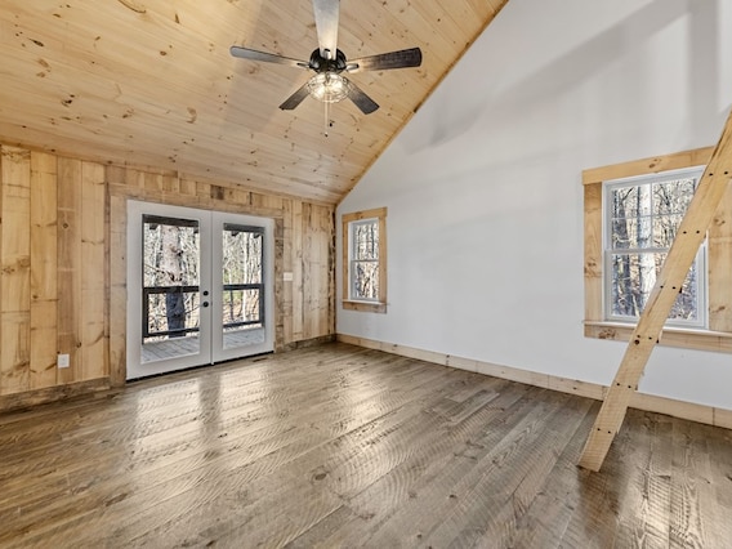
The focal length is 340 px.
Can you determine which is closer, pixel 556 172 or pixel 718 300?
pixel 718 300

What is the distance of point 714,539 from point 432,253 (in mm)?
3478

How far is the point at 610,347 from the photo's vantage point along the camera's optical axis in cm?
338

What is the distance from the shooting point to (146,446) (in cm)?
239

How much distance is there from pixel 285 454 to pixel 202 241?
3.05 meters

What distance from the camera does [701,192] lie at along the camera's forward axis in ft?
6.57

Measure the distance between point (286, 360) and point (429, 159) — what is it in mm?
3453

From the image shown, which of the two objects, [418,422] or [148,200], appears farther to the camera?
[148,200]

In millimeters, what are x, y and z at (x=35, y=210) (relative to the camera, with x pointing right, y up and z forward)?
(-3236, 624, 3147)

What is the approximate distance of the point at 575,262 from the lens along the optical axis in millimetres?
3540

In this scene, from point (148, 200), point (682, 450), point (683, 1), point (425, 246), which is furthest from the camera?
point (425, 246)

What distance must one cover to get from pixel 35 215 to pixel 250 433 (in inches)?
118

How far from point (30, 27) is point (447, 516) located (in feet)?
13.5

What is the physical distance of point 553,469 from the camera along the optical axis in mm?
2216

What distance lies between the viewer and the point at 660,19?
307cm

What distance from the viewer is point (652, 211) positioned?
10.8 feet

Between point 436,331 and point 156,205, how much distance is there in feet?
12.8

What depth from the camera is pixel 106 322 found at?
3583 mm

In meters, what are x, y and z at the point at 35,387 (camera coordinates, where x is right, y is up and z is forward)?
(-3.23, -1.10, 3.14)

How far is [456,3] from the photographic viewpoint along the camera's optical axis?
3.52 metres

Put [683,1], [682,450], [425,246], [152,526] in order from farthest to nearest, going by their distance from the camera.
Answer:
1. [425,246]
2. [683,1]
3. [682,450]
4. [152,526]

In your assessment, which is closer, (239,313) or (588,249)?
(588,249)

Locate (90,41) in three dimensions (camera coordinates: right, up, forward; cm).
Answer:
(-208, 176, 245)
